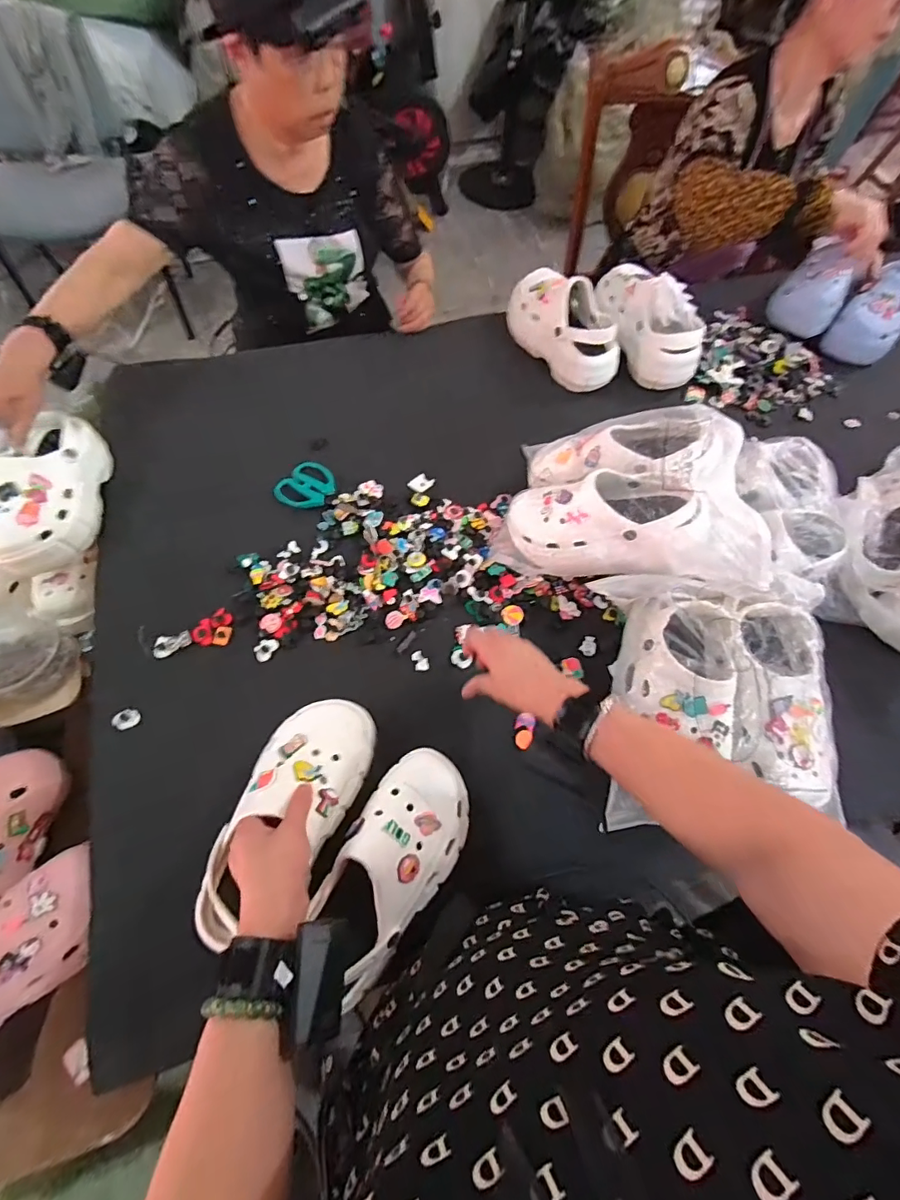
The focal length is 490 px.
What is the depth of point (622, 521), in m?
0.580
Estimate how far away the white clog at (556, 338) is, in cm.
88.3
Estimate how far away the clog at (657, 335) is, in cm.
87.1
